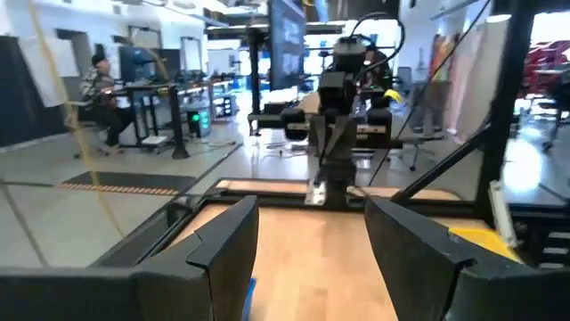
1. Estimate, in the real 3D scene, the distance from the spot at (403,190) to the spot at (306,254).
Somewhere around 32.0 cm.
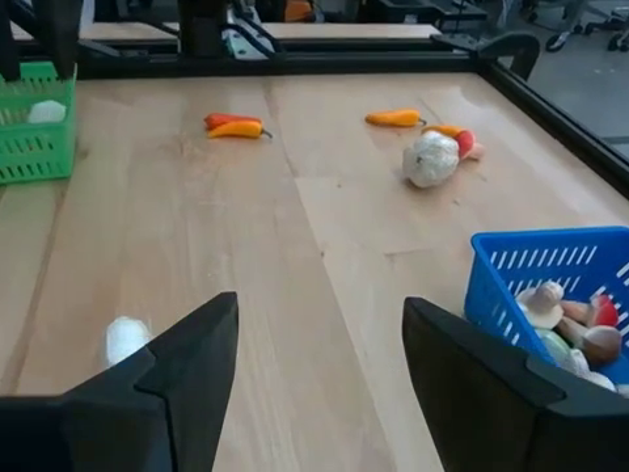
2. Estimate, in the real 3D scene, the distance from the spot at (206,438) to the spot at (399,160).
Somewhere around 36.9 cm.
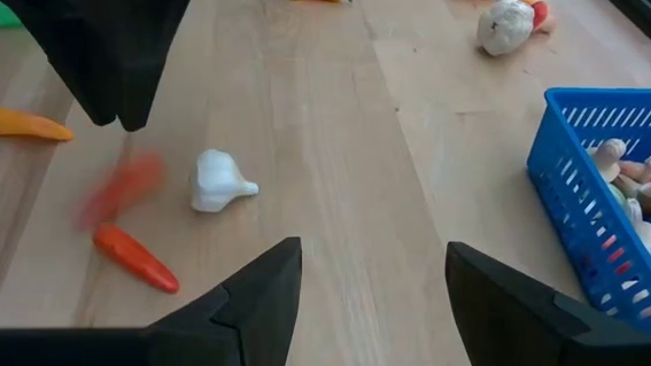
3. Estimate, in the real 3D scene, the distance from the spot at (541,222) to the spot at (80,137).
Somewhere around 30.9 cm.
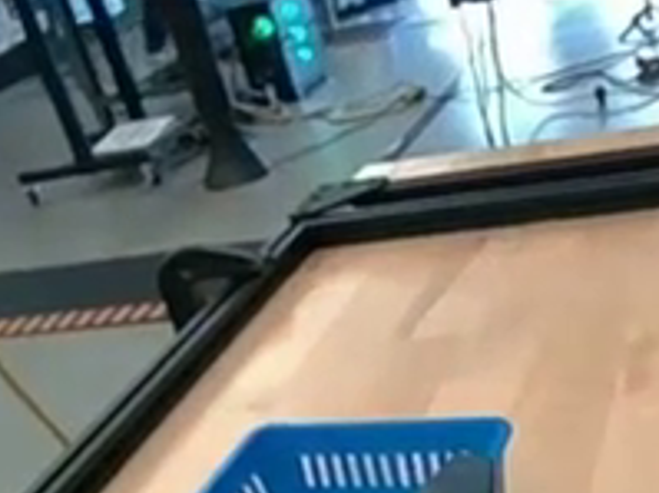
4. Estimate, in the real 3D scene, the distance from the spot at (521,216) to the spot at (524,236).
Somewhere around 2.7 cm.
